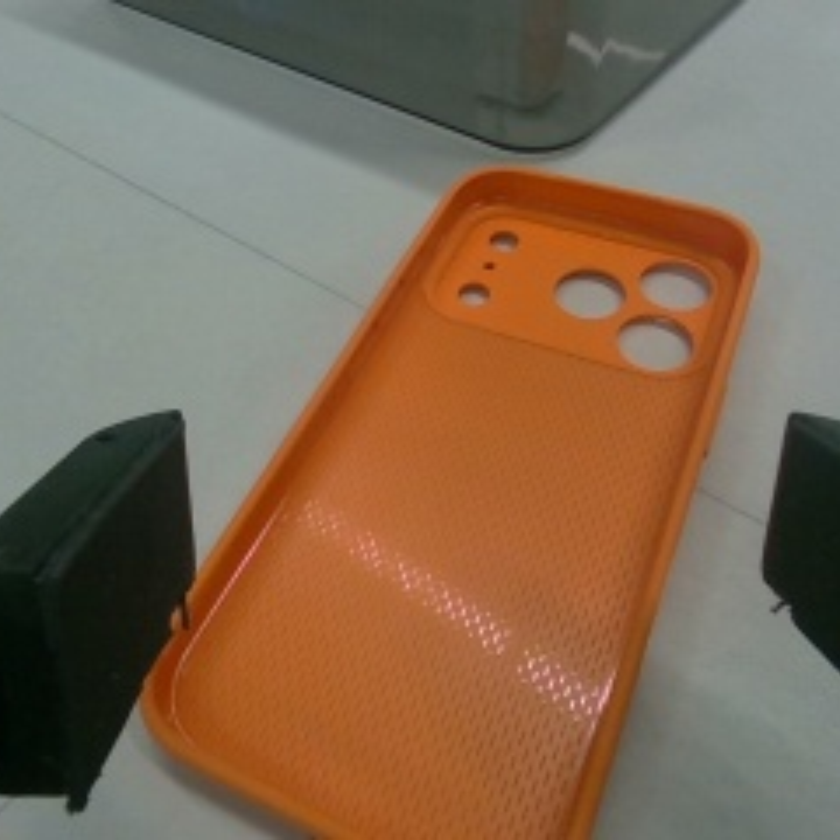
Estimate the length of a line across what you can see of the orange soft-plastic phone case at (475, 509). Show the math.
Real size: about 7.7 cm
Edge pixels: (280, 450), (665, 568)
Size in the image = sqrt((665 - 280)^2 + (568 - 450)^2) = 403 px
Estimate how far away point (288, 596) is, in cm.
14.3
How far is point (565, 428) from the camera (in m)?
0.161
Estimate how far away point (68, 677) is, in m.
0.065
